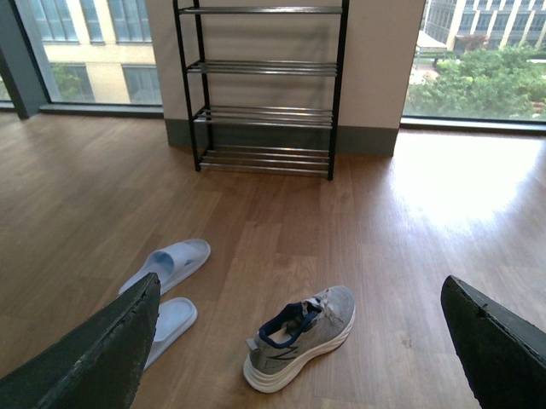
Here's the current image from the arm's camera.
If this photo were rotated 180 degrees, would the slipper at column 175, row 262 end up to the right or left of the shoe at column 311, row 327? right
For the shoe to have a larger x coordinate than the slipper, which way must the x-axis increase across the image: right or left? right
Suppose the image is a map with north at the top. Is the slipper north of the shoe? yes
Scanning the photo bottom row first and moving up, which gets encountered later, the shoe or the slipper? the slipper
